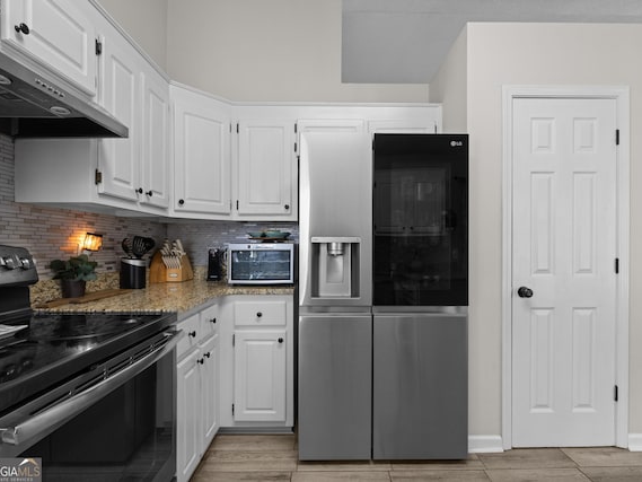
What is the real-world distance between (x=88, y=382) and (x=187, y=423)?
3.10 feet

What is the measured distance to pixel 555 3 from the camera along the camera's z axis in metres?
3.44

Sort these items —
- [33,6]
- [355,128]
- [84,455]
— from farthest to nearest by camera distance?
[355,128], [33,6], [84,455]

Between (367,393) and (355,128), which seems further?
(355,128)

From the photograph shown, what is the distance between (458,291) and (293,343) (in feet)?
4.00

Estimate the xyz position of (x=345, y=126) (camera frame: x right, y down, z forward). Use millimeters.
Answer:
(190, -864, 3239)

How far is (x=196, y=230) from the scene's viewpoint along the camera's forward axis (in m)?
3.52

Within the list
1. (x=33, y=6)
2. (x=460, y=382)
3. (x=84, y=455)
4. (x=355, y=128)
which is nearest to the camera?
(x=84, y=455)

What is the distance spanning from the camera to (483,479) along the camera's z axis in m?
2.26

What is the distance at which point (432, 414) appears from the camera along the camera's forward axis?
2.40 metres

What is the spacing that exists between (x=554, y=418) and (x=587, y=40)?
2.32 m

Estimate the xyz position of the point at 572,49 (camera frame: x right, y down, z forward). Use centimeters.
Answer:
(154, -117, 258)

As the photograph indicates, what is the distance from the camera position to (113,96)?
6.84 ft

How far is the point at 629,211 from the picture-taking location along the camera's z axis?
2561 millimetres

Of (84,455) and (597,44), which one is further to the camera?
(597,44)

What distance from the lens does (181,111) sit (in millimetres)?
2935

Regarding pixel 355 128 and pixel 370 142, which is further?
pixel 355 128

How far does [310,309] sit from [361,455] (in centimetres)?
87

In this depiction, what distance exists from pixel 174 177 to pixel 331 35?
1.81 metres

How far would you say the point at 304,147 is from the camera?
2468 millimetres

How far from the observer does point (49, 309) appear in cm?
195

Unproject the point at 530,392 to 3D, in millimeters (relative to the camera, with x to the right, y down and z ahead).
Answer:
(1277, 919, 2571)

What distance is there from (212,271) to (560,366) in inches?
98.4
